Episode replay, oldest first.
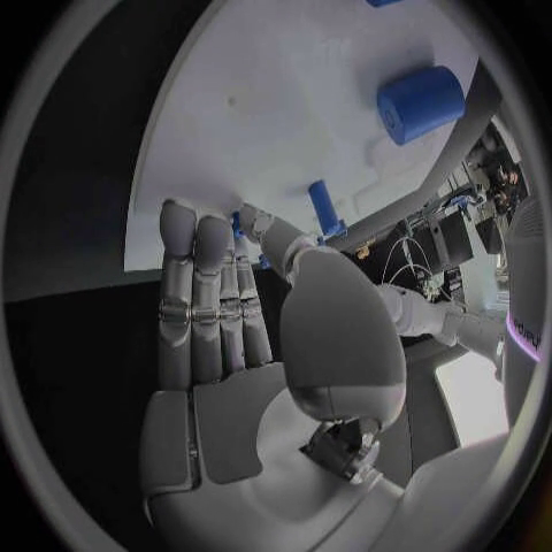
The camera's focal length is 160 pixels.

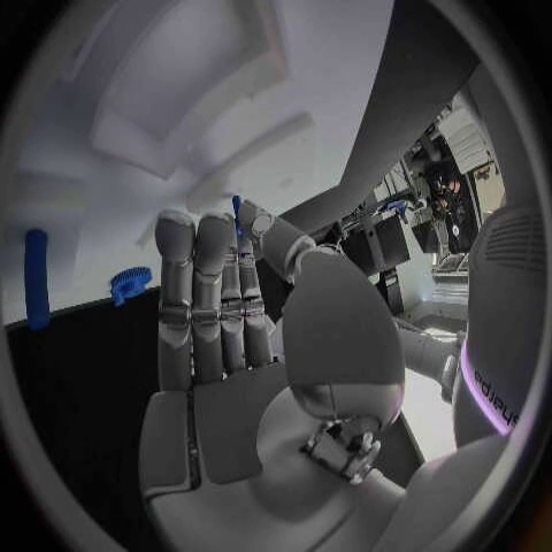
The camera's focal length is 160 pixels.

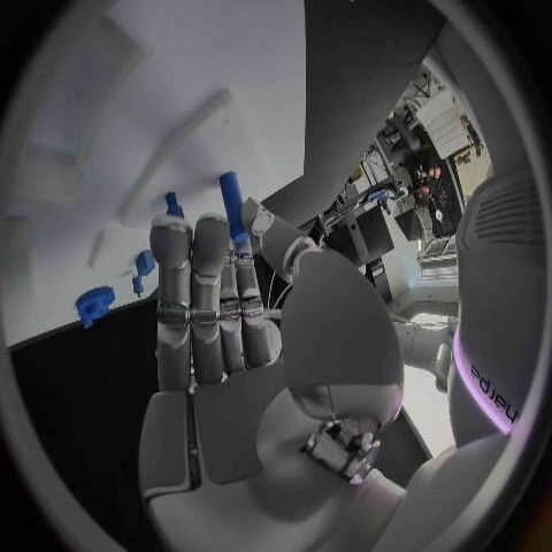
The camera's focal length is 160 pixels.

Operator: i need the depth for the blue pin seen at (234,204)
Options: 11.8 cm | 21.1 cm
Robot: 11.8 cm
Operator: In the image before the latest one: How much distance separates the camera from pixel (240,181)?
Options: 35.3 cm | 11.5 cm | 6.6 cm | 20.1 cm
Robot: 11.5 cm
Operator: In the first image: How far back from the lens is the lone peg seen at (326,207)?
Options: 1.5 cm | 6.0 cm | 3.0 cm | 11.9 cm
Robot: 11.9 cm
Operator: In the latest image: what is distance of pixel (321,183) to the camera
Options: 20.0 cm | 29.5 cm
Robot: 29.5 cm
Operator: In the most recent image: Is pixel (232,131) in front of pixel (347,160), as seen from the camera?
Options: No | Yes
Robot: Yes
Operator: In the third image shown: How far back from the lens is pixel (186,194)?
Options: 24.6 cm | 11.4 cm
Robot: 11.4 cm
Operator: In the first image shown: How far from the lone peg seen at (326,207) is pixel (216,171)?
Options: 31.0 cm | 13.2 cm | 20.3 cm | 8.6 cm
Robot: 8.6 cm
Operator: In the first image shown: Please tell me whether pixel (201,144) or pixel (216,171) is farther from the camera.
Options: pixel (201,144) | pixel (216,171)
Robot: pixel (216,171)
